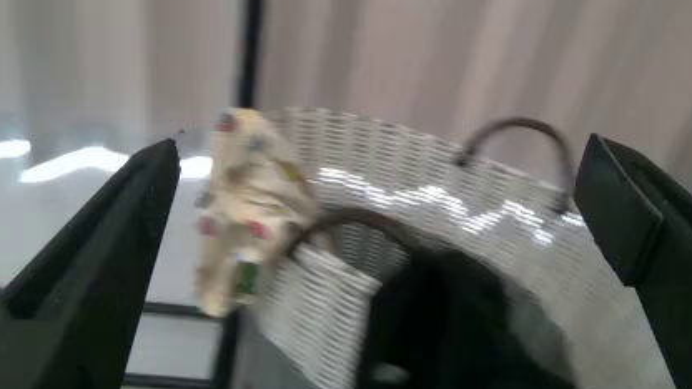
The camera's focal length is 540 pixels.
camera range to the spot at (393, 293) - 383 mm.
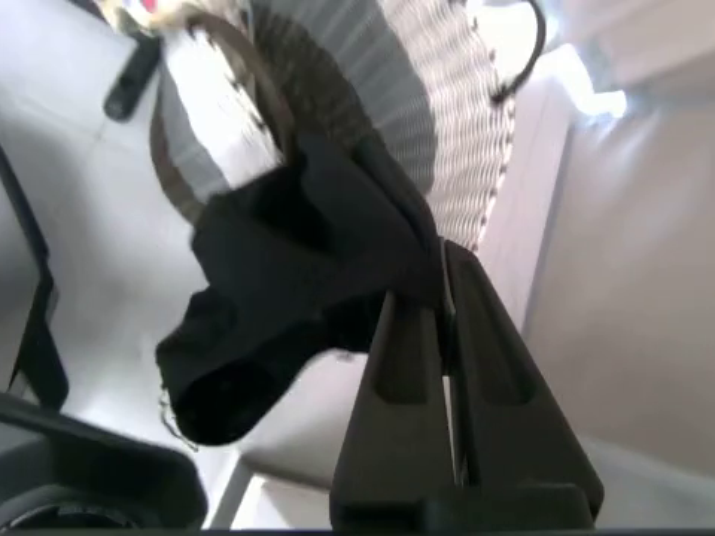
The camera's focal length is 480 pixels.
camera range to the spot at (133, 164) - 784 mm.
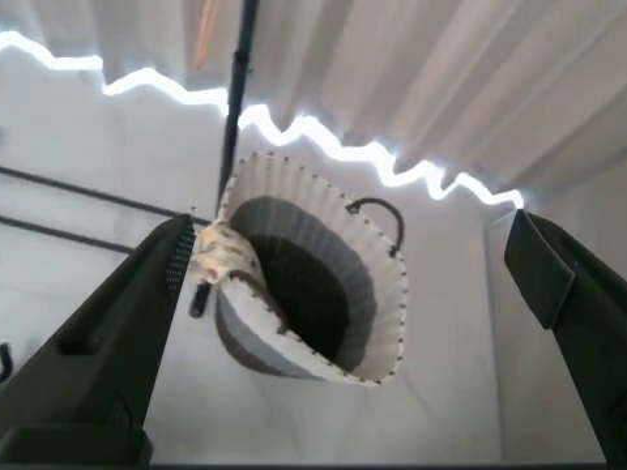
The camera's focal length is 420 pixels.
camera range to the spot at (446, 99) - 1196 mm.
